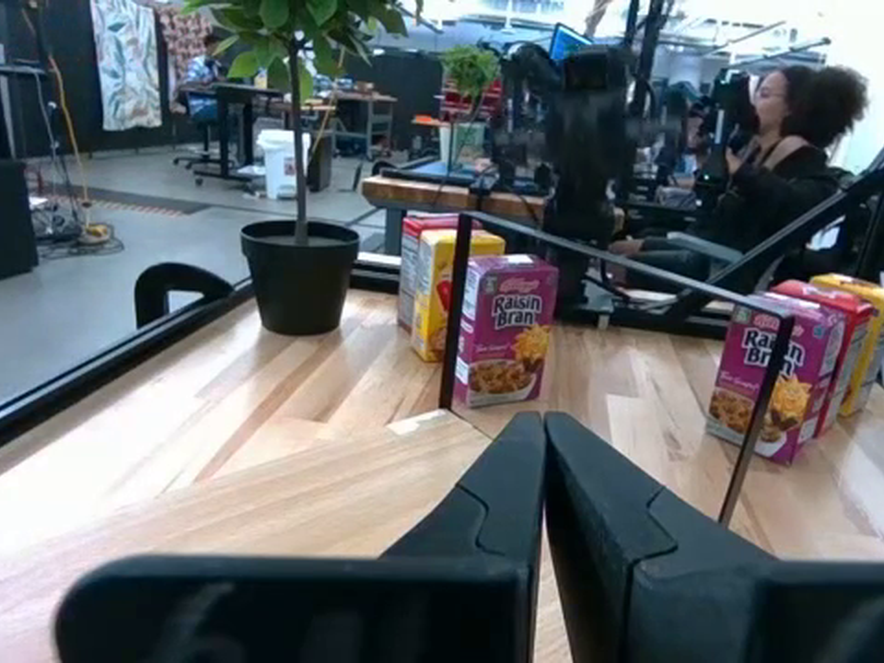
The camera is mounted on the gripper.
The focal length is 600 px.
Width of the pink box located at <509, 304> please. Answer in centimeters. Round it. roughly 8 centimeters
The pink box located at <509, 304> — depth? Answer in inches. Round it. roughly 20 inches
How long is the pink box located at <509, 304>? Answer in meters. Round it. roughly 0.13 meters
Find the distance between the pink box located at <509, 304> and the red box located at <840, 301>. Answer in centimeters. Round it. roughly 28 centimeters
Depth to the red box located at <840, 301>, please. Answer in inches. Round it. roughly 20 inches
